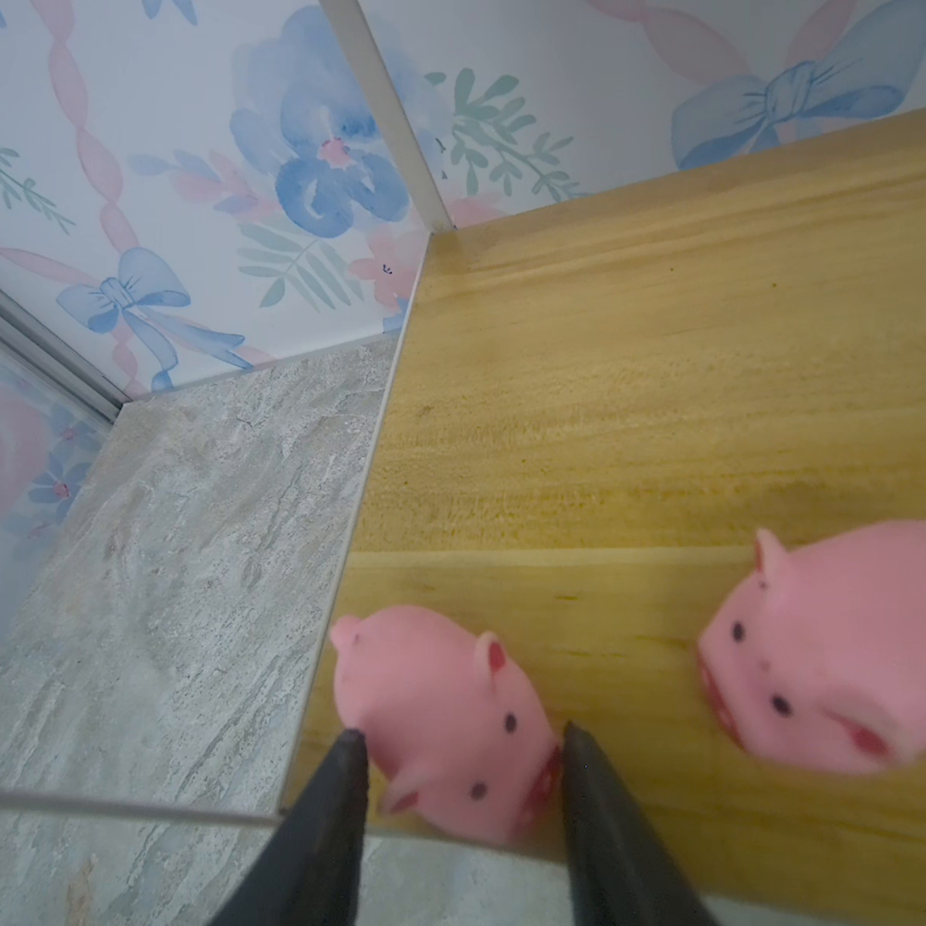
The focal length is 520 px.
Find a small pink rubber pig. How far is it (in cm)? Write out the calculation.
Location: (880, 634)
Edges: (850, 773), (891, 521)
Span in pixels = √((891 − 850)² + (773 − 521)²) = 255 px
True span ≈ 3.6 cm
Distance = focal length × true span ÷ span in pixels = 520 × 3.6 ÷ 255 = 7.3 cm
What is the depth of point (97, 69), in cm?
35.4
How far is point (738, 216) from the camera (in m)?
0.163
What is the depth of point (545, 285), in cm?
17.9
